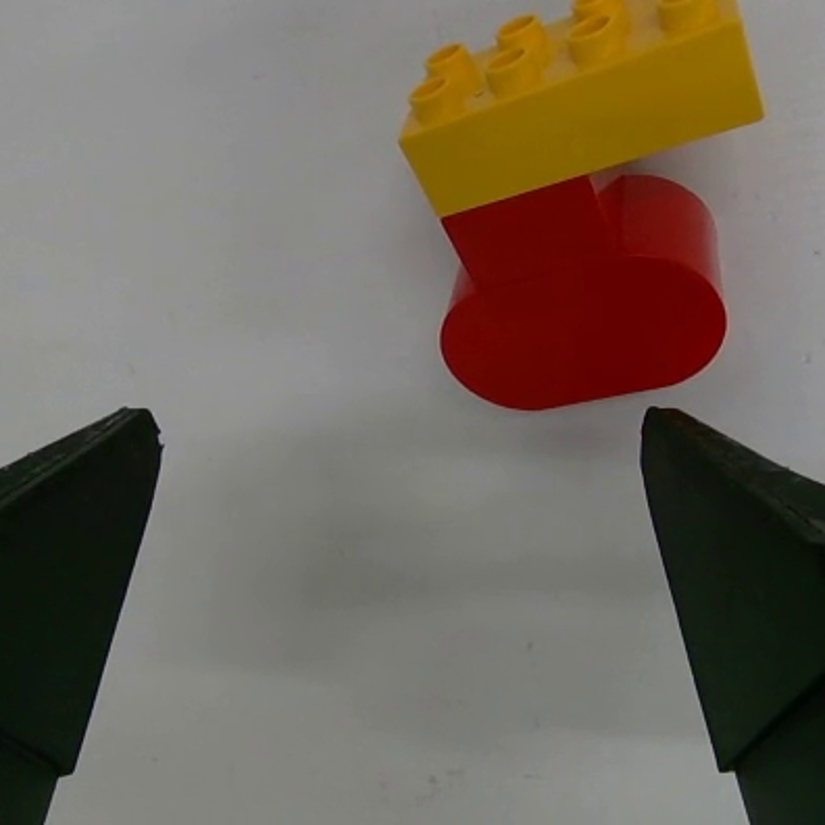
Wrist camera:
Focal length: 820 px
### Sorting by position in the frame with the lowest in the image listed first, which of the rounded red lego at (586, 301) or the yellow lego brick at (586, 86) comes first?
the rounded red lego

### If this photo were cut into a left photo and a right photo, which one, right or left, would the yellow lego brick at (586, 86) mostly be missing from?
left

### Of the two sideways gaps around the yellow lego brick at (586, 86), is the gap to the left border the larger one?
yes

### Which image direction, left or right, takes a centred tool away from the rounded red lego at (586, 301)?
left

